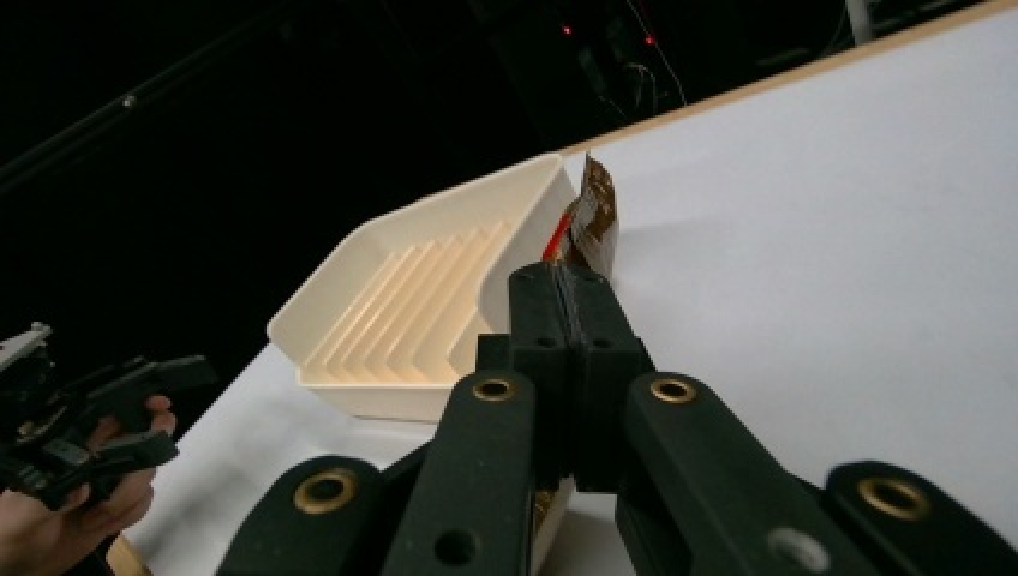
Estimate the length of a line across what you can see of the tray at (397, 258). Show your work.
Physical size ≈ 20.6 cm
Opposite edges: (329, 403), (504, 171)
Size in the image = sqrt((504 - 329)^2 + (403 - 171)^2) = 291 px
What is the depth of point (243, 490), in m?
0.418
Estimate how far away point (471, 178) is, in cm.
163.0
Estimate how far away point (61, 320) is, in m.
1.063
